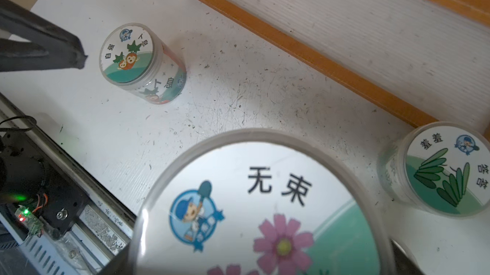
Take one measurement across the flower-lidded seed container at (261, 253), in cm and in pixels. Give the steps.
Physical size ≈ 7.7 cm
Opposite edges: (134, 233), (384, 233)
Size in pixels = 384 - 134 = 250 px
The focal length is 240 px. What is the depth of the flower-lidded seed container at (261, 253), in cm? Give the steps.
Distance from the camera = focal length * physical size / size in pixels = 240 * 7.7 / 250 = 7.4 cm
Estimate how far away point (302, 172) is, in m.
0.075
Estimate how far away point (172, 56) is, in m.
0.359
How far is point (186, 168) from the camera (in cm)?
7.8
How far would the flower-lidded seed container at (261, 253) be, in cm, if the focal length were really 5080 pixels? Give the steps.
Distance from the camera = focal length * physical size / size in pixels = 5080 * 7.7 / 250 = 156.5 cm
